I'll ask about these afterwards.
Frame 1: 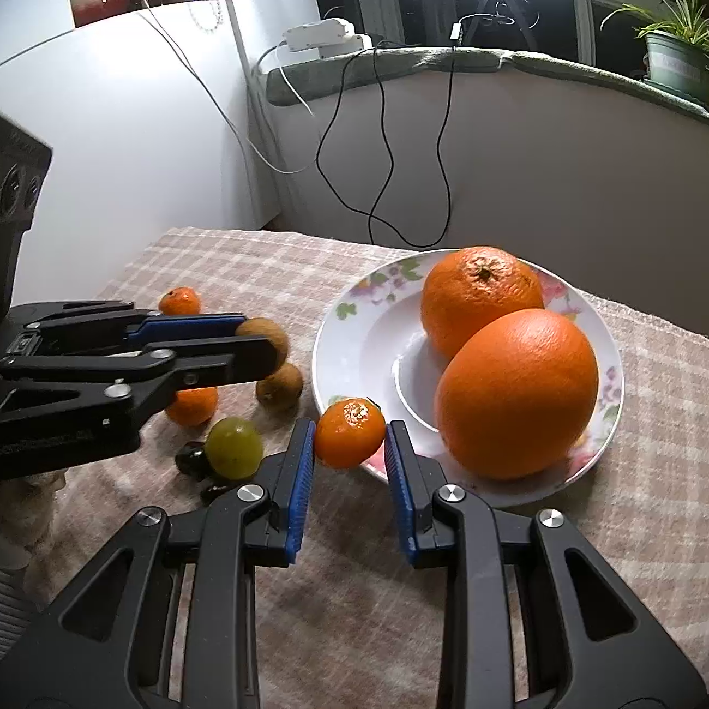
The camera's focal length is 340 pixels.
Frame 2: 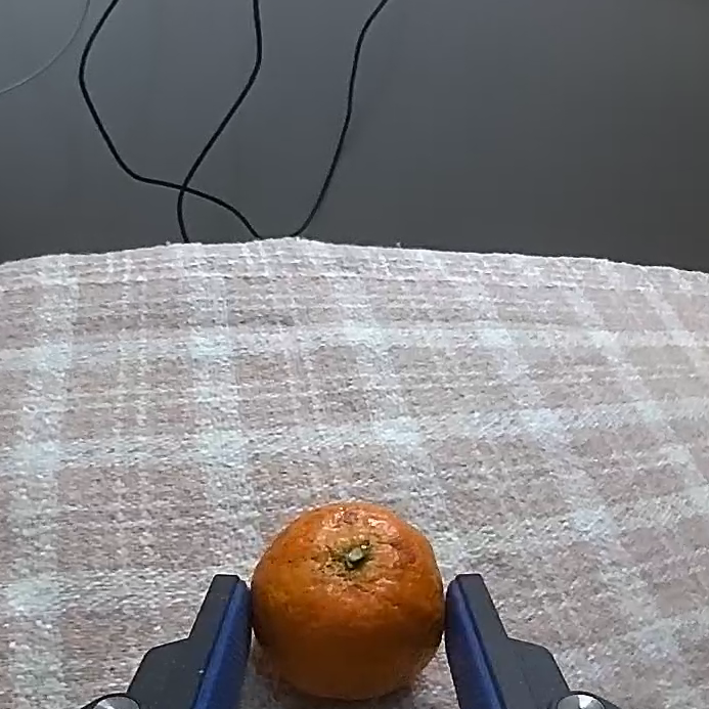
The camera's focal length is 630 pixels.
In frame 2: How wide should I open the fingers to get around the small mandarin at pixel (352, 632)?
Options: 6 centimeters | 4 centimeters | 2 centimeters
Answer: 4 centimeters
